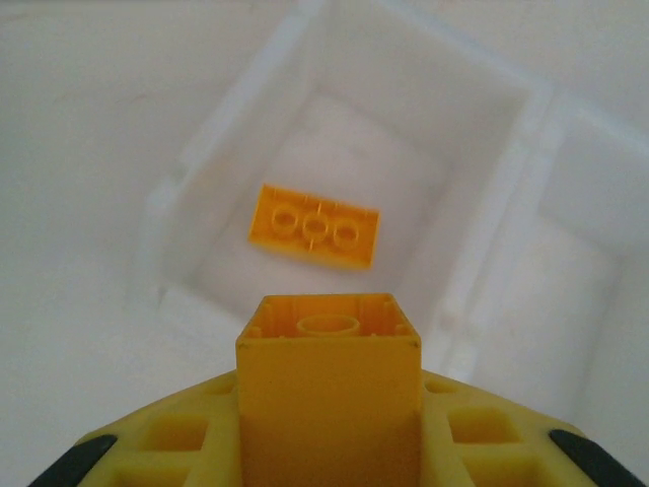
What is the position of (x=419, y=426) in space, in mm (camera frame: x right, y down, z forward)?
(16, 30, 65)

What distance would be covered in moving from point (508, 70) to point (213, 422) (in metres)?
0.18

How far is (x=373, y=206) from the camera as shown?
0.23 meters

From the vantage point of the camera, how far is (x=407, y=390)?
0.209ft

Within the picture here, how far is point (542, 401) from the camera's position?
0.22m

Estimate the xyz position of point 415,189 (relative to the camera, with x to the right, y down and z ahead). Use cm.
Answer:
(5.4, -3.2, 23.9)

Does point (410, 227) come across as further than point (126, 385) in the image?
Yes

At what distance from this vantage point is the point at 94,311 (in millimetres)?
199

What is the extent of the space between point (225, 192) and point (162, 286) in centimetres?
5.3

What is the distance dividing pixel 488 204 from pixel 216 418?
13.2cm

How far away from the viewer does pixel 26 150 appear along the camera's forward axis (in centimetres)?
21.4

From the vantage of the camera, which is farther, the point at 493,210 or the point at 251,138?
the point at 251,138

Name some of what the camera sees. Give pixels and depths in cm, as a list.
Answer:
- square yellow brick (327, 376): 6.3 cm

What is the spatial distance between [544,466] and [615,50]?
349mm

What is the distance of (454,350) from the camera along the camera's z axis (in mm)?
141

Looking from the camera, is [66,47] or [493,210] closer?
[493,210]

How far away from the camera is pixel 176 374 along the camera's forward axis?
19.7 cm

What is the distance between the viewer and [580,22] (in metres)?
0.29
